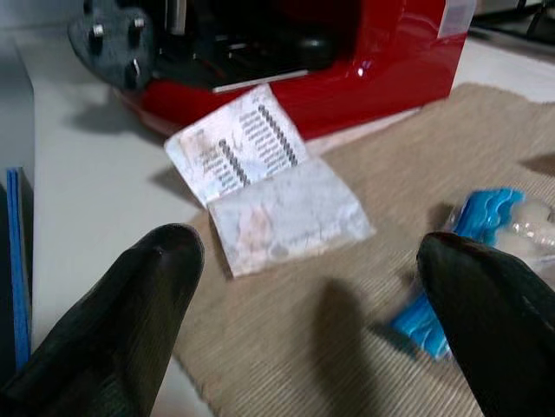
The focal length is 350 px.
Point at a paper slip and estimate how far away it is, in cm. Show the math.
Location: (247, 141)
Endpoints: (184, 179), (289, 118)
Apparent size = √((289 − 184)² + (179 − 118)²) = 121 px
Real size ≈ 7.2 cm
Distance = focal length × real size / apparent size = 350 × 7.2 / 121 = 20.8 cm
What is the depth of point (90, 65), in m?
0.193
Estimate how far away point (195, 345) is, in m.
0.129
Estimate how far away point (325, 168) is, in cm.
20.2
